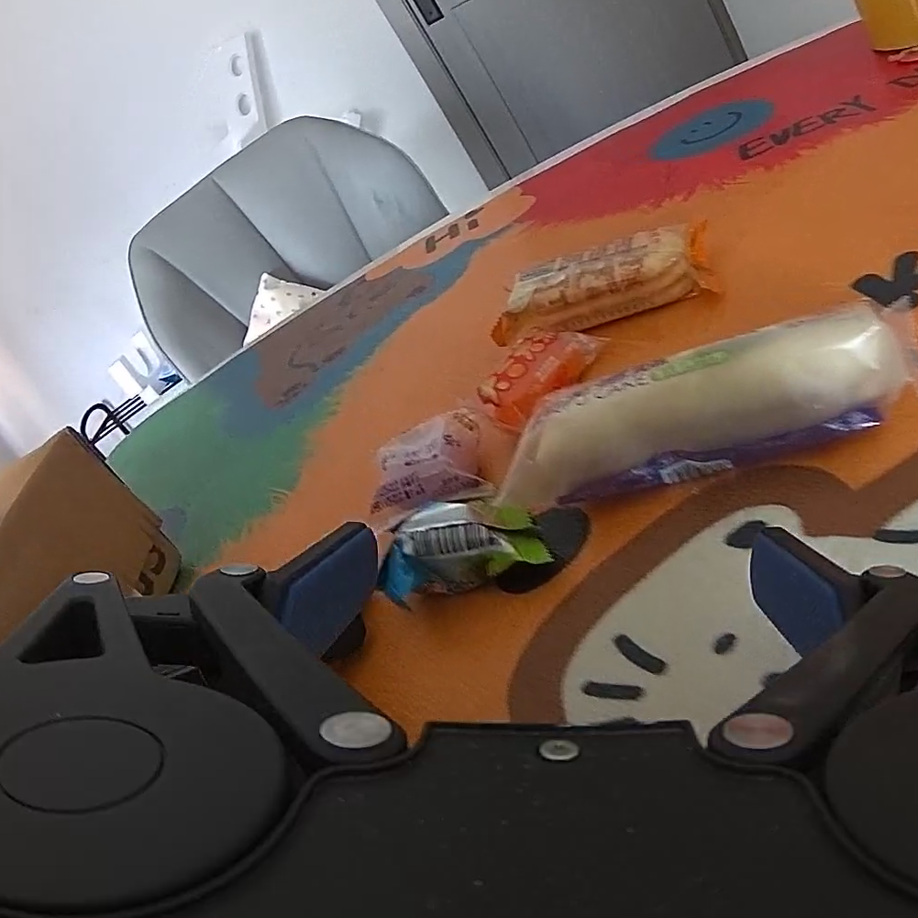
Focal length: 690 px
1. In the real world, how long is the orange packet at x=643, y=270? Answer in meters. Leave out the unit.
0.094
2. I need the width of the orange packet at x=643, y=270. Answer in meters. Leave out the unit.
0.034
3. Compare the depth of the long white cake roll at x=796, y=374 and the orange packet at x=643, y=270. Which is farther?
orange packet
